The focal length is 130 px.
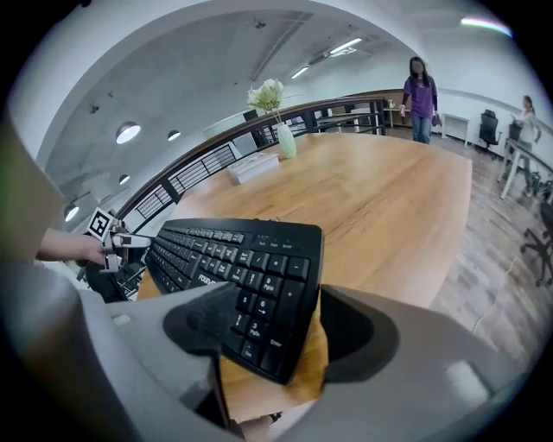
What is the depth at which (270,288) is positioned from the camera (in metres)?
0.103

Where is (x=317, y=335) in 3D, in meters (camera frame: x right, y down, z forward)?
(0.035, 0.101, 0.090)

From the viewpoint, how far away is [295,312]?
9.0cm

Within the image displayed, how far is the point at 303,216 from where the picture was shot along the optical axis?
0.212 meters

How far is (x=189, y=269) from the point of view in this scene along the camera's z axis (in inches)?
6.19

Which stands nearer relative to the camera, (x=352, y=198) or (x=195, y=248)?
(x=195, y=248)

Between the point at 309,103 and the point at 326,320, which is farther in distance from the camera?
the point at 309,103

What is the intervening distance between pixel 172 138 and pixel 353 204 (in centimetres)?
614.7

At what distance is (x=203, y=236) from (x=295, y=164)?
0.357 meters

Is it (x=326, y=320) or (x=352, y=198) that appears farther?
(x=352, y=198)

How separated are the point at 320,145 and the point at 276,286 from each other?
0.605m

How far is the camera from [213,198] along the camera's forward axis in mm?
437

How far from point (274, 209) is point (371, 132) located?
2217 millimetres

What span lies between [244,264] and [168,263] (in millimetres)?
177

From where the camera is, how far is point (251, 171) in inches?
17.08

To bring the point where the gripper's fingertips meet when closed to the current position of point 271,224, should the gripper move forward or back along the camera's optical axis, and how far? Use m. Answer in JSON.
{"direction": "forward", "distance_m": 0.039}

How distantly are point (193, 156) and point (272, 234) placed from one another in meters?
1.004

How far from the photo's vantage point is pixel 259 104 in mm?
359

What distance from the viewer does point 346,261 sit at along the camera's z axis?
0.133 meters

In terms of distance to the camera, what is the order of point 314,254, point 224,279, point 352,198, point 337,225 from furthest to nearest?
1. point 352,198
2. point 337,225
3. point 224,279
4. point 314,254

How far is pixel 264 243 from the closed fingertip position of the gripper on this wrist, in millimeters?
40

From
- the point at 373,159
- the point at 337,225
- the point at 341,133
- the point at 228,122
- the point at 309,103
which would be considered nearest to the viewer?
the point at 337,225

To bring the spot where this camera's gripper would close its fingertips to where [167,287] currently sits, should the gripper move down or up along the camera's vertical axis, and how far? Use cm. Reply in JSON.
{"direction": "down", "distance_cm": 5.5}

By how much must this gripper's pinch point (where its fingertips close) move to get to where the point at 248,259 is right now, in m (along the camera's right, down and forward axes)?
(-0.024, -0.012, 0.026)

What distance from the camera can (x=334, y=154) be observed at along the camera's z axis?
388 millimetres

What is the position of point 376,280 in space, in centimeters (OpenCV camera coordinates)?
(9.9, 6.0, 10.6)

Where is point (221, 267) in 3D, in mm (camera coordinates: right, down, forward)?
(-63, 53, 136)
